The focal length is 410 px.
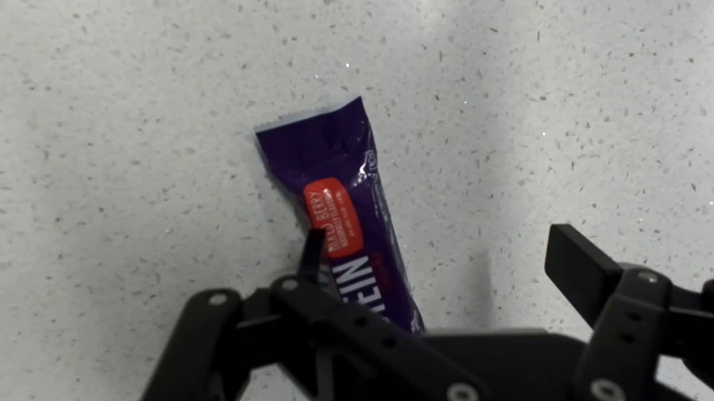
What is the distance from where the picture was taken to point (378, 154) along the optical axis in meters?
0.19

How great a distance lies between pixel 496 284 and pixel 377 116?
0.348 feet

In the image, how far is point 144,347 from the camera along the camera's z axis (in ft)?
0.65

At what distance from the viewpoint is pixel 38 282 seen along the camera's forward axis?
0.616 ft

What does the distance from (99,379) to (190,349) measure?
0.506ft

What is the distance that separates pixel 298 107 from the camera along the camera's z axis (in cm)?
18.4

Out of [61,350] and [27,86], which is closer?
[27,86]

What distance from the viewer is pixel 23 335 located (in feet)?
0.63

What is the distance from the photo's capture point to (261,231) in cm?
19.4

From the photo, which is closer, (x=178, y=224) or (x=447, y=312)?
(x=178, y=224)

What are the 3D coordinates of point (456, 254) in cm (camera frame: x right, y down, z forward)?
(4.8, 3.0, 20.5)

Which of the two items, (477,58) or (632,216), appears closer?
(477,58)

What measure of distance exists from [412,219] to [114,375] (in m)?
0.17

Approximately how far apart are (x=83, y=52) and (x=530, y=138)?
0.667 feet

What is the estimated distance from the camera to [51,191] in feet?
0.59

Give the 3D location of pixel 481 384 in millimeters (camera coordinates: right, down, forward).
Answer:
(21, 32, 70)

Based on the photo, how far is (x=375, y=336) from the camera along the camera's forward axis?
3.35 inches

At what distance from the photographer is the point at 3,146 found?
0.18 metres

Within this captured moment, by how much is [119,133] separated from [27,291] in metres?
0.09

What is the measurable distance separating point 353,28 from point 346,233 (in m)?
0.09

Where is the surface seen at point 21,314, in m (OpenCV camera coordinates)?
(-0.158, 0.056, 0.190)
